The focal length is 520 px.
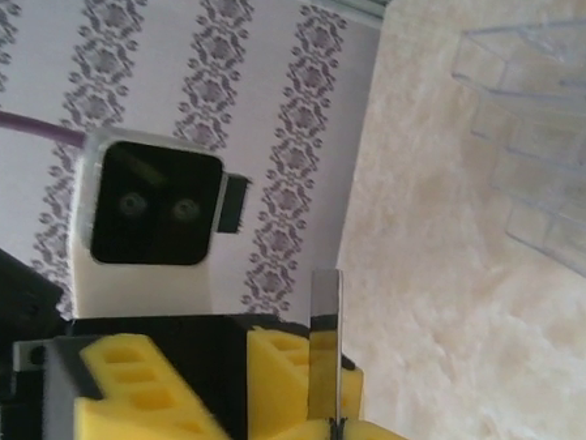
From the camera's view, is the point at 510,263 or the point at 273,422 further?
the point at 510,263

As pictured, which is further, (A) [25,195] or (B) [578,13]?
(A) [25,195]

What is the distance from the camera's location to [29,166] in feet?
2.17

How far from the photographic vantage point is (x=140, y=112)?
0.69 meters

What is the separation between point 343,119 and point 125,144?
0.62 meters

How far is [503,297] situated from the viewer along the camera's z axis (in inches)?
13.13

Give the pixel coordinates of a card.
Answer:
(326,329)

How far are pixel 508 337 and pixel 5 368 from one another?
27.9cm

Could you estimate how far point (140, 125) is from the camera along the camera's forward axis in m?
0.69

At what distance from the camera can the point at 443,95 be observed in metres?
0.48

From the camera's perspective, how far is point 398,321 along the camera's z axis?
0.47 m

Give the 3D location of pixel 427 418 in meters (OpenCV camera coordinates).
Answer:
(0.107, 0.157, 0.390)

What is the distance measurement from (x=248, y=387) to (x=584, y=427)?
0.19 metres

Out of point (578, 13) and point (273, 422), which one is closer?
point (273, 422)

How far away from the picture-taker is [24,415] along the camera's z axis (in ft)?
0.52

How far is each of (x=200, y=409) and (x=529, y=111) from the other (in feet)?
1.06

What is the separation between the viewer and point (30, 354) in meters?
0.17

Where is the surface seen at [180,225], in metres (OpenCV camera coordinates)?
(-0.039, 0.002, 0.184)
